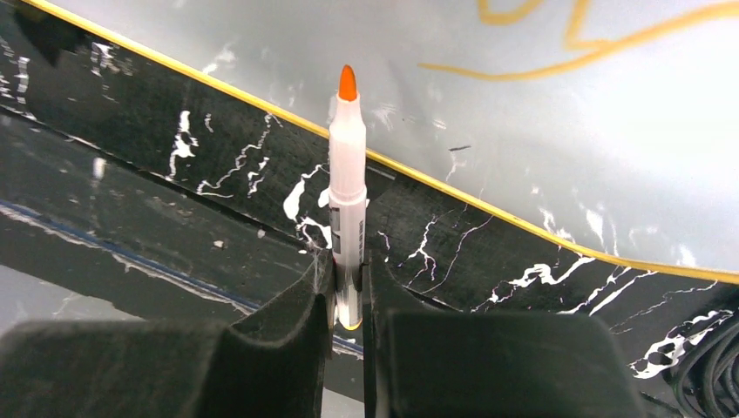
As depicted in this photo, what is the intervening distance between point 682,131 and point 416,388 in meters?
0.20

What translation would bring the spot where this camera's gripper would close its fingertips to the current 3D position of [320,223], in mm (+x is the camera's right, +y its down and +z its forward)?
(-20, -12, 64)

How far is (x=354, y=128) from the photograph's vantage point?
3.62 inches

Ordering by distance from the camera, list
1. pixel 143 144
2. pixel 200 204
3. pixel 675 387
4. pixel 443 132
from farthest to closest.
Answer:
pixel 675 387
pixel 200 204
pixel 143 144
pixel 443 132

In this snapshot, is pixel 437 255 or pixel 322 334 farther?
pixel 437 255

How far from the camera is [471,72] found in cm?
16.1

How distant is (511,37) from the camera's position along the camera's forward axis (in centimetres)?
15.2

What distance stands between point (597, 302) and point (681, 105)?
11.8 cm

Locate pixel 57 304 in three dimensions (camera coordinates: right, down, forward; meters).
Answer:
(-0.230, 0.067, 0.275)

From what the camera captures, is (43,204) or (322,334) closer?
(322,334)

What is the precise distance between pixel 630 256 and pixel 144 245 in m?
0.29

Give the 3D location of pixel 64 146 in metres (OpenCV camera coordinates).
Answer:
(-0.168, -0.036, 0.205)

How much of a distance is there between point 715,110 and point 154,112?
0.844ft

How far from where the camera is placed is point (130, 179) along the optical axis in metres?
0.21

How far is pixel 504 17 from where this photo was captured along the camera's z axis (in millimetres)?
148

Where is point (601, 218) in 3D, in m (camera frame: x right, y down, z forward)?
(0.120, 0.003, 0.193)

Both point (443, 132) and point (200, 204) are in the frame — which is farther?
point (200, 204)

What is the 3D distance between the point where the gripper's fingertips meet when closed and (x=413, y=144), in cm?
6.6

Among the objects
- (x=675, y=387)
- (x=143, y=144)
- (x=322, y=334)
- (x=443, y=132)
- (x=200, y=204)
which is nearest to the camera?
(x=322, y=334)

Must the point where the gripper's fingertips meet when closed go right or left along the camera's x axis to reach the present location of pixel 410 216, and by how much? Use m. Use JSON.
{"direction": "right", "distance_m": 0.029}

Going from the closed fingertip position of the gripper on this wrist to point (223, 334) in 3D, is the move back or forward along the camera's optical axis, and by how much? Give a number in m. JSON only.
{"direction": "back", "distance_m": 0.116}

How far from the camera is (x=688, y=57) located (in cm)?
15.0

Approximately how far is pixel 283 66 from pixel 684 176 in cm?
19.4

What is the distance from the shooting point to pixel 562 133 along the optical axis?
17.2 cm

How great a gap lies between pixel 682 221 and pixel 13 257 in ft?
1.33

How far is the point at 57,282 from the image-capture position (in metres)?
0.26

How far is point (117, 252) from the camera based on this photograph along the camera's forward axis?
24.2 centimetres
